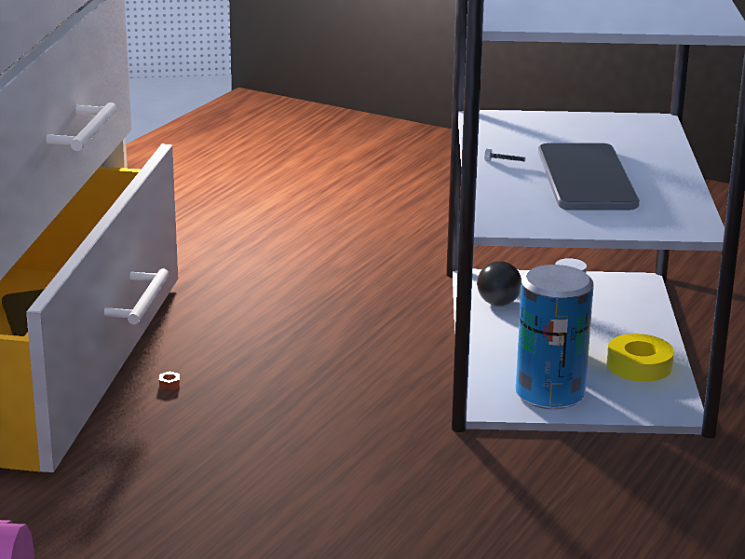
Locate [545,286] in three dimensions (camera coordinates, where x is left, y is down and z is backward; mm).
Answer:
(-157, 6, -1482)

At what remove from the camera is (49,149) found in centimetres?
146.1

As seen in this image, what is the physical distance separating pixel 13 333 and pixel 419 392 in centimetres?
41.1

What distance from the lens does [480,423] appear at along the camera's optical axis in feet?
4.933

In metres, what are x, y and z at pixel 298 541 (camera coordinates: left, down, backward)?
(0.061, 0.215, -1.339)

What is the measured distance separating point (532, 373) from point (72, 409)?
420 millimetres

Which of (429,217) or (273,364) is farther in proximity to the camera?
(429,217)

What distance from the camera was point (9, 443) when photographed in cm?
140.7

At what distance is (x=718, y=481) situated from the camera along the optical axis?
143.1cm

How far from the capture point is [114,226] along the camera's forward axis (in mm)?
1524

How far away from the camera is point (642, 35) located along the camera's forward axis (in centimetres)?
134.3

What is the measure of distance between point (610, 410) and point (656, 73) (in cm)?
66.7

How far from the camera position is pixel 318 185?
6.690 ft

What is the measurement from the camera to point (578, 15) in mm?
1389

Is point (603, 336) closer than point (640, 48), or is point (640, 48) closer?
point (603, 336)

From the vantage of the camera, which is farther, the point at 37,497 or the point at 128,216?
the point at 128,216

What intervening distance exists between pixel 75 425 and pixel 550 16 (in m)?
0.551
